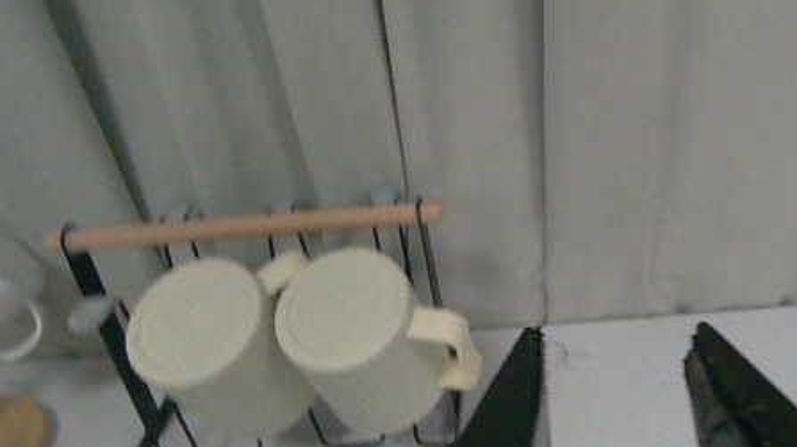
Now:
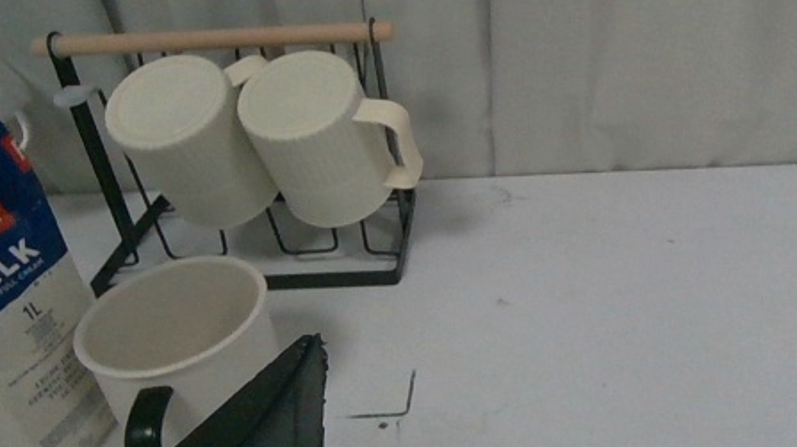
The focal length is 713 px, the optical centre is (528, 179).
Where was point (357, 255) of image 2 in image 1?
[405, 442]
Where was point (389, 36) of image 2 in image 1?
[438, 218]
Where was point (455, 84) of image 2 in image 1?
[506, 241]
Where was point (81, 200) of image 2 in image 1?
[97, 365]
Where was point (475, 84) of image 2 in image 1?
[528, 240]
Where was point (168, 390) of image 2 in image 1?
out of view
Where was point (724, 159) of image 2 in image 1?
out of view
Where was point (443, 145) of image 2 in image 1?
[492, 298]
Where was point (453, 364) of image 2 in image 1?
out of view
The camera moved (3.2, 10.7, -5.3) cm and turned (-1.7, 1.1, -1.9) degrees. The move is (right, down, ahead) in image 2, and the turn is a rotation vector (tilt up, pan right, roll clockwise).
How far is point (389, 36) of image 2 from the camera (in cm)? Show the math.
In image 1: (438, 218)
Lens distortion: small
With the camera's turn undone = (438, 218) rotated by (1.7, -1.1, 1.9) degrees = (423, 194)
Parallax in y = 194 - 36 = 158 px
Pixels from centre = 194 - 179 = 15 px
Depth = (focal length * move down - pixels from centre * move ahead) / parallax = (713 * 10.7 - 15 * (-5.3)) / 158 = (7629.1 - (-79.5)) / 158 = 7708.6 / 158 = 48.8 cm
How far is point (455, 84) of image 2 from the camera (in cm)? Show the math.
In image 1: (506, 241)
Lens distortion: small
With the camera's turn undone = (506, 241) rotated by (1.7, -1.1, 1.9) degrees = (491, 219)
Parallax in y = 219 - 84 = 135 px
Pixels from centre = 219 - 179 = 40 px
Depth = (focal length * move down - pixels from centre * move ahead) / parallax = (713 * 10.7 - 40 * (-5.3)) / 135 = (7629.1 - (-212)) / 135 = 7841.1 / 135 = 58.1 cm
